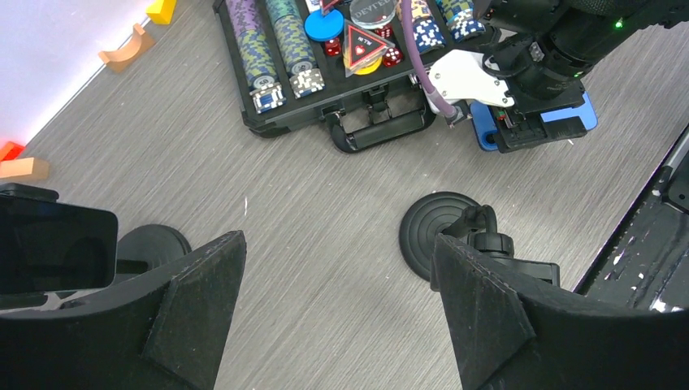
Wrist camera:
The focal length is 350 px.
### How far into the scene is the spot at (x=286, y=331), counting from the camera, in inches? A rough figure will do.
17 inches

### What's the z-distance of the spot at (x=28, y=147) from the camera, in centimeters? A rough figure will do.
52 centimeters

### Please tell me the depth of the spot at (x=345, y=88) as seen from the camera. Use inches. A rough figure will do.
17 inches

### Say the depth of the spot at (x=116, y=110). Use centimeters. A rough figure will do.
52 centimeters

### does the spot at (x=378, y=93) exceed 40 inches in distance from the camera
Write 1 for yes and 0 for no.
0

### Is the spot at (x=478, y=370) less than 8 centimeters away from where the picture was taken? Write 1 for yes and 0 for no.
0

